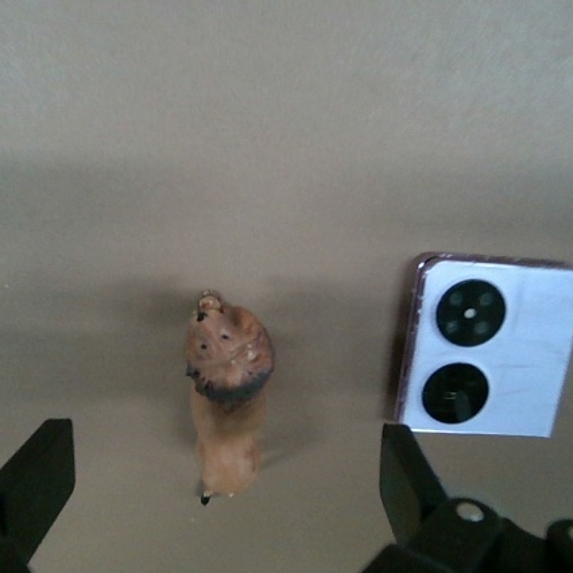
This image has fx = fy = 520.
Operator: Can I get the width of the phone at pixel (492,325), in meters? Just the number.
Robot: 0.078
